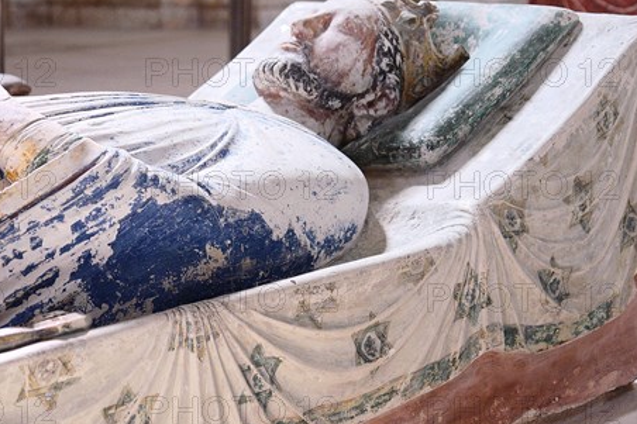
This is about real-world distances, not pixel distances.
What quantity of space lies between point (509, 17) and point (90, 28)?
7.40 meters

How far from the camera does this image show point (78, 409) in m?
2.32

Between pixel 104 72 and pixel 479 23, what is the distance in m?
5.11

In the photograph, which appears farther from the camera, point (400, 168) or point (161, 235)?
point (400, 168)

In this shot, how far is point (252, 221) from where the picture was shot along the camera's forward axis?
2.69m

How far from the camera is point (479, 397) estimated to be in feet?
10.1

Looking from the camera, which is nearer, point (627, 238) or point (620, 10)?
point (627, 238)

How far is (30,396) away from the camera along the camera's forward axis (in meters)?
2.25

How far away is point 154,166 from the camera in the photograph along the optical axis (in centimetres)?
263

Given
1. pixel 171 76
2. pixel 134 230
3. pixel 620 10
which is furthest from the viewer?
pixel 171 76

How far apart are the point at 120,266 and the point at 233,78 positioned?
3.90 ft

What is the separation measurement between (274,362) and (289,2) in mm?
7209

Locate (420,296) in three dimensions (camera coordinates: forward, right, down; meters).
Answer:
(2.84, 0.21, 0.18)

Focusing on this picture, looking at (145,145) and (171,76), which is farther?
(171,76)

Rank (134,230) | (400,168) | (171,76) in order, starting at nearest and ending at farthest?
(134,230) < (400,168) < (171,76)

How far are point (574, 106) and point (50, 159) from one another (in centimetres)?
131

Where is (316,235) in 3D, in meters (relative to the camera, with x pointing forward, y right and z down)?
(2.83, 0.00, 0.05)

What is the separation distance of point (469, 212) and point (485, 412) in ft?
1.59

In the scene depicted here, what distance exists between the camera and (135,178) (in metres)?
2.53

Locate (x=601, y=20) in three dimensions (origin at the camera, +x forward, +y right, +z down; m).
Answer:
(3.48, 0.72, -0.49)

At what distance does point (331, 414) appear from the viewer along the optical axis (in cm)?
272

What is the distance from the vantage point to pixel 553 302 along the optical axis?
319 centimetres

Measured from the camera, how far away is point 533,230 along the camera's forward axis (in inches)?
123
